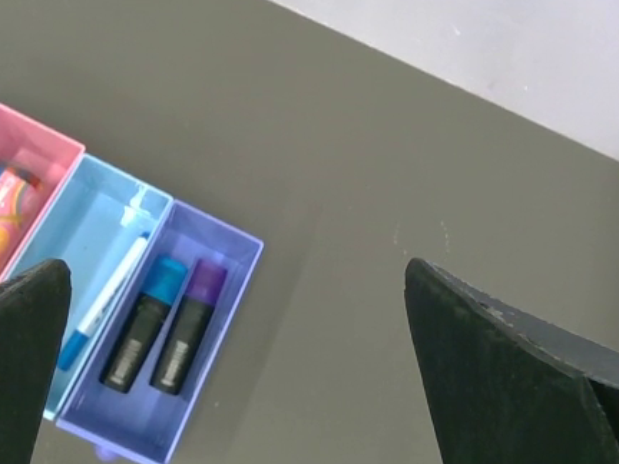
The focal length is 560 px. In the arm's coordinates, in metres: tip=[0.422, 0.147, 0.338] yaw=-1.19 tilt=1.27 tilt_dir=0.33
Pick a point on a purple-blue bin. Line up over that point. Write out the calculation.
Purple-blue bin: pixel (138, 426)
Spot straight below the gripper: (168, 372)
Gap right in the image ≈ -0.020 m
Gap up in the image ≈ -0.038 m
Image right, in the arm's axes = (cos(yaw), sin(yaw)) = (cos(-1.19), sin(-1.19)) = (0.372, -0.928)
Image up, in the arm's axes = (-sin(yaw), cos(yaw)) = (0.928, 0.372)
Move = gap right × image right + gap up × image up = -0.020 × (0.372, -0.928) + (-0.038) × (0.928, 0.372) = (-0.043, 0.004) m
Target = tip + move = (0.422, 0.147) + (-0.043, 0.004) = (0.379, 0.151) m
Distance to move = √((-0.043)² + 0.004²) = 0.043 m
Lined up already (within 0.02 m)? 0.043 ≥ 0.02, so no
